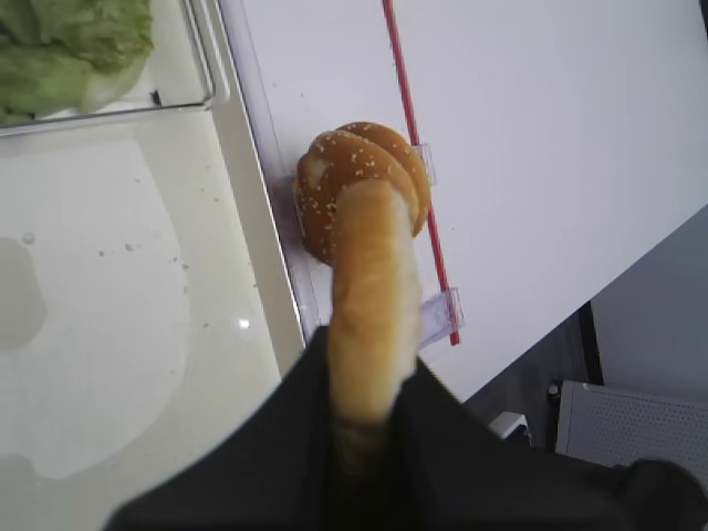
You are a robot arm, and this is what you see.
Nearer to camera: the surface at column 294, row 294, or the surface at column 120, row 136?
The surface at column 120, row 136
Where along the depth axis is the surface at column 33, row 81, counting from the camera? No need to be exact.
10 in
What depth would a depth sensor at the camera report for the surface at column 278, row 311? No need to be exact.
14 in
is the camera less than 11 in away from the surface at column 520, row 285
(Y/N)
N
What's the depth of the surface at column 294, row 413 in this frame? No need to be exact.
3 in
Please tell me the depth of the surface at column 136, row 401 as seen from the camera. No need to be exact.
12 in
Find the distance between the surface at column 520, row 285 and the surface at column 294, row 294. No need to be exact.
13 in
